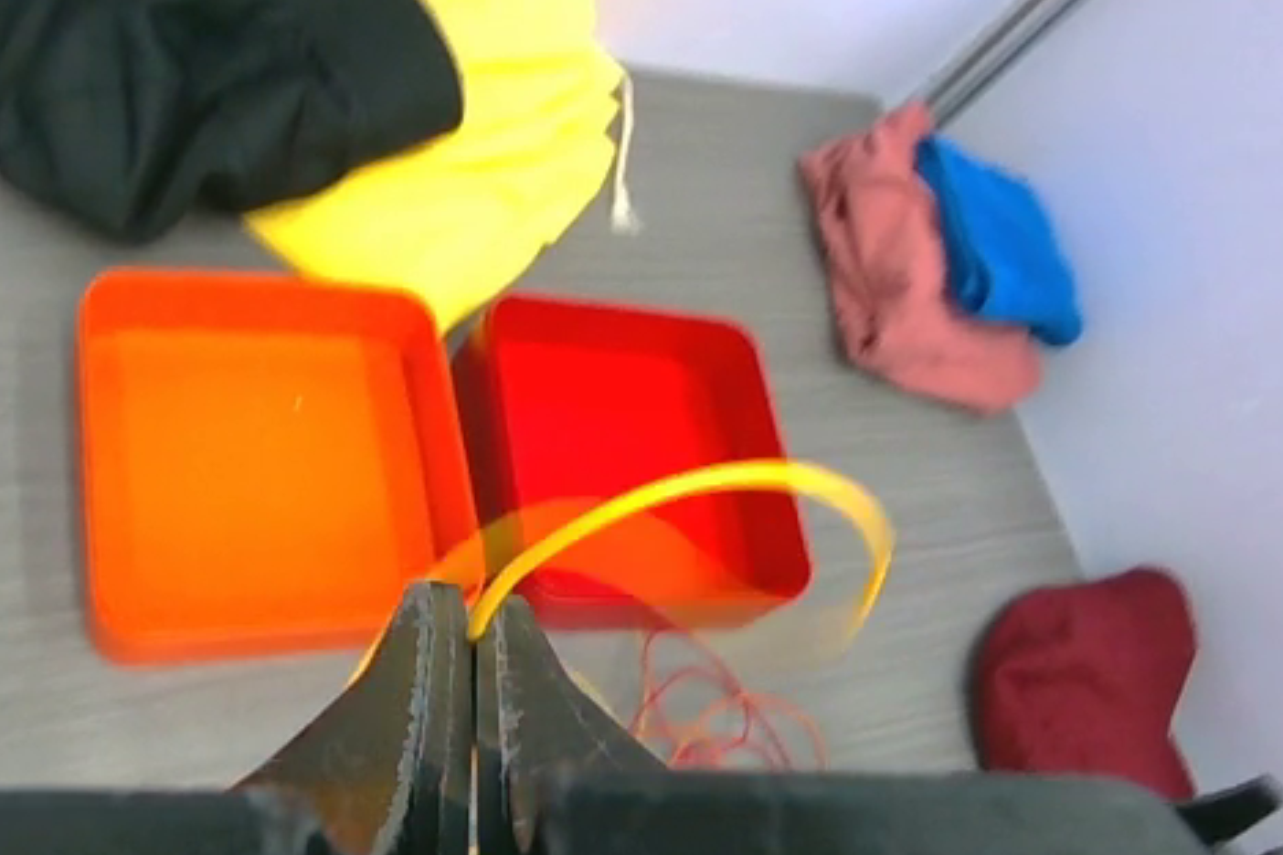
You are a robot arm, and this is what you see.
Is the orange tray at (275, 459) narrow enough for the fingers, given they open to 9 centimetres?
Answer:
No.
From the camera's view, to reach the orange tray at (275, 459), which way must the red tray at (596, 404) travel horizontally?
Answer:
Left.
